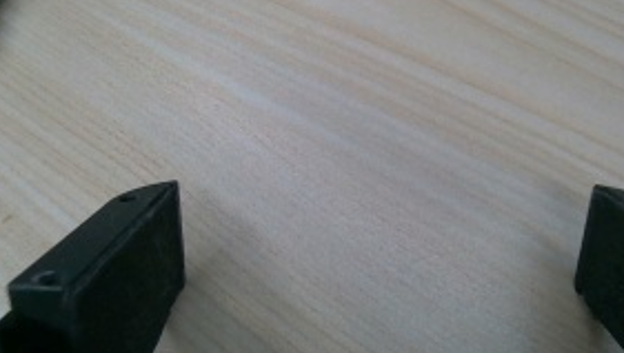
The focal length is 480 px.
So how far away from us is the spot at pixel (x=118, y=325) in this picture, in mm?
67 millimetres.
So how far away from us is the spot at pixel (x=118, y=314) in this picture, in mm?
67 millimetres.
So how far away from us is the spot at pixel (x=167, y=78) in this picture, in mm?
129 millimetres.
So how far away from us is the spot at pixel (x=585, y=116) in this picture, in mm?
120 millimetres.
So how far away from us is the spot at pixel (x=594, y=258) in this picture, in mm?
83 millimetres.
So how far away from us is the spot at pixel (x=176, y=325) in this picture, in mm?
100 millimetres.
